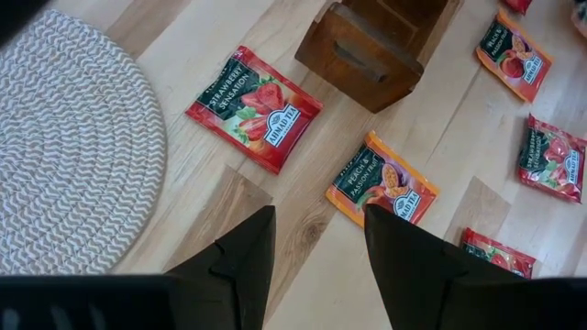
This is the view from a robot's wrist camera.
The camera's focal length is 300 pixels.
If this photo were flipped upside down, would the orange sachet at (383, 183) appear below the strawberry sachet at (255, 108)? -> no
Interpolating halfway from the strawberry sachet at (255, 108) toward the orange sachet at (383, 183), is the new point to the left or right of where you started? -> right
